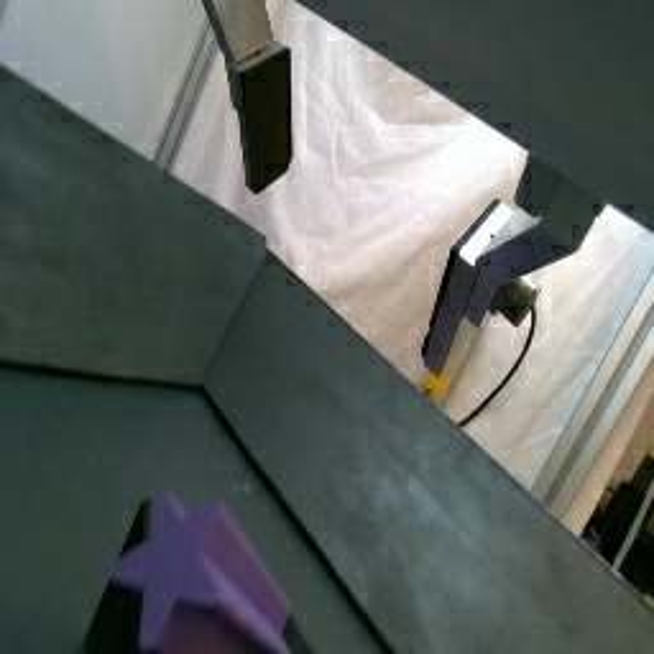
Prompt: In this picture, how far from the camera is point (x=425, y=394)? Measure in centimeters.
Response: 55.9

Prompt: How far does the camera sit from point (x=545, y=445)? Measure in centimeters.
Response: 51.5

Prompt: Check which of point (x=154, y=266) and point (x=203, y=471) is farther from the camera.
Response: point (x=154, y=266)

